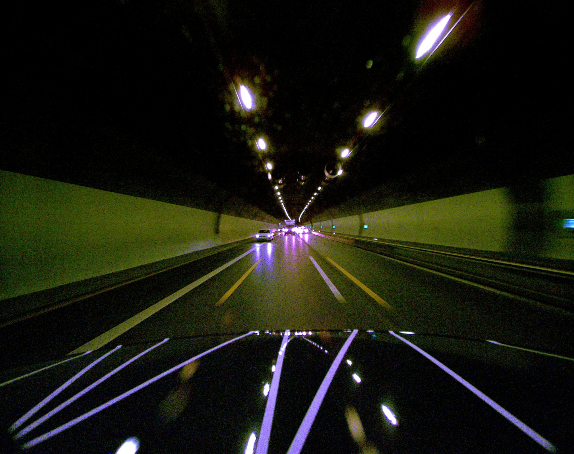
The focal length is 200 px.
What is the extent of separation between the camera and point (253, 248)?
16.5 m

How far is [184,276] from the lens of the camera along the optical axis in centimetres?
734

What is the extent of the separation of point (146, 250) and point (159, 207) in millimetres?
2263

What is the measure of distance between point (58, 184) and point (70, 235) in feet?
5.15

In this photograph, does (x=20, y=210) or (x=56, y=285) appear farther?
(x=56, y=285)

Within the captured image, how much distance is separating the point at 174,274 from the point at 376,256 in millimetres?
8452

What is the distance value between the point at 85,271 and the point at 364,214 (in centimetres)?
2680

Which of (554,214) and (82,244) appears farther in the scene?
(554,214)

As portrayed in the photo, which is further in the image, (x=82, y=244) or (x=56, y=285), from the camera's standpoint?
(x=82, y=244)

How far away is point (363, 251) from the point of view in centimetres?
1106

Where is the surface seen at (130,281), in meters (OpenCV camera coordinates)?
(-5.13, 1.69, 6.54)

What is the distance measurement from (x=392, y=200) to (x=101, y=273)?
2073 centimetres

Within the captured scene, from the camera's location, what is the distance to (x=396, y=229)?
19.0 metres

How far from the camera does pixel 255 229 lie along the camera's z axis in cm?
3779

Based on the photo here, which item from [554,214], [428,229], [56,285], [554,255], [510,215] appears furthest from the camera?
[428,229]

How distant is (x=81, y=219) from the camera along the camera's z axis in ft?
21.4

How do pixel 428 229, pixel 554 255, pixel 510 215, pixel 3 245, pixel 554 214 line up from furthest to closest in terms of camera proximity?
pixel 428 229, pixel 510 215, pixel 554 214, pixel 554 255, pixel 3 245

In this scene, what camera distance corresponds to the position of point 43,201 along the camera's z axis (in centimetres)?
549

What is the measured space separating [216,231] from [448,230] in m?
17.6

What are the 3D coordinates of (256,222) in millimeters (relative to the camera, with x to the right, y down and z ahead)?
(-6030, -1367, 38361)

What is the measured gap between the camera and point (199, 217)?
14.9 meters

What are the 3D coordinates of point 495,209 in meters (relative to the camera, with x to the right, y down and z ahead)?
(10.14, -0.94, 9.85)

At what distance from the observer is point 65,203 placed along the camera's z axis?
6.02m
